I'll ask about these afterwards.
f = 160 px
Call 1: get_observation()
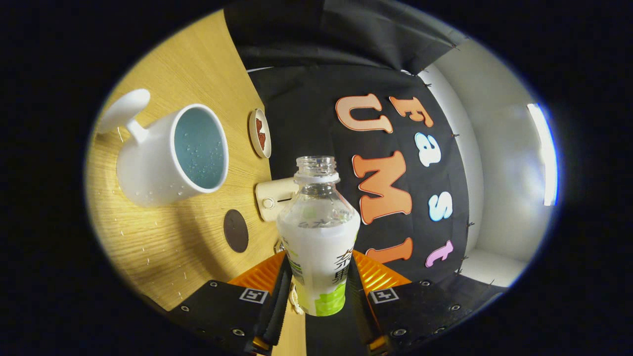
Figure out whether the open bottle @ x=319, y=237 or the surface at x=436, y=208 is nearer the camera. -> open bottle @ x=319, y=237
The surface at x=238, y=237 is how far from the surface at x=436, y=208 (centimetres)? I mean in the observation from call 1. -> 98.2
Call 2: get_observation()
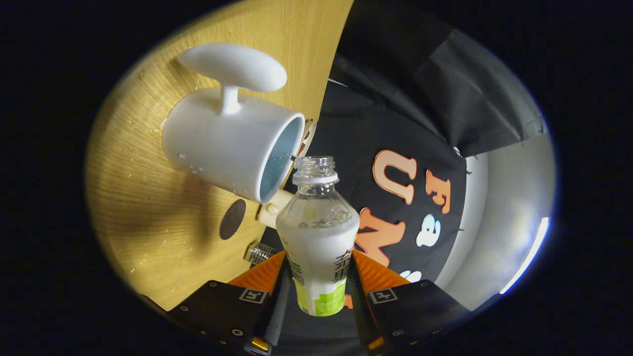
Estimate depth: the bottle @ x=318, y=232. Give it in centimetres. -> 8.8
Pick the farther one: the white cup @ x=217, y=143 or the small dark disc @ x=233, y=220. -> small dark disc
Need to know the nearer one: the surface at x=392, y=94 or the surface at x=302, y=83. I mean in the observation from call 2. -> surface at x=302, y=83
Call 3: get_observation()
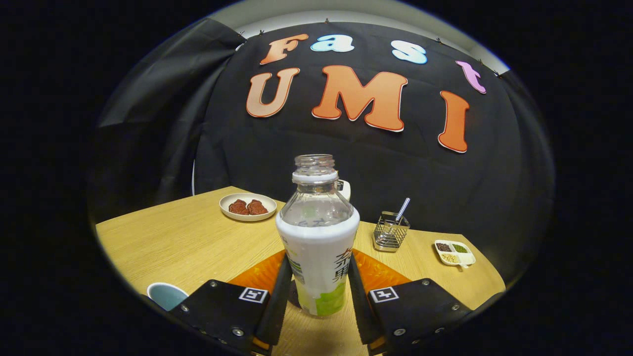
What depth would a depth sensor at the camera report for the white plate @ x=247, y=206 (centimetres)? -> 47.6
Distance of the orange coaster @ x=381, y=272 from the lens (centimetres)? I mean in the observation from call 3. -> 9.5
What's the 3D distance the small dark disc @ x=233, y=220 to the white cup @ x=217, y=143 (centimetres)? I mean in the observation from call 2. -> 21.1
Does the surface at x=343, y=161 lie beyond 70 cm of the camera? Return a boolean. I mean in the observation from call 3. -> False
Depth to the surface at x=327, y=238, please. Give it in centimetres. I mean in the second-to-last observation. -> 8.8
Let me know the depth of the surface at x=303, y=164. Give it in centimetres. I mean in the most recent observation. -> 10.0
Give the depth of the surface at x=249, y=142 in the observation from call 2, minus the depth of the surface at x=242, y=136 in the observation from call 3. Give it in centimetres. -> -63.1
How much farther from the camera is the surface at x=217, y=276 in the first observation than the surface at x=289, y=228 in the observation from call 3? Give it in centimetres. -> 4.0
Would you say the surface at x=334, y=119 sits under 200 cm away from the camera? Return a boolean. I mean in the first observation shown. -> True
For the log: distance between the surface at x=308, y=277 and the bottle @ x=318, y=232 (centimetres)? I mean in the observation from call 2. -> 5.3
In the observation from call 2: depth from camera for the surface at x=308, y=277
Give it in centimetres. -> 10.5
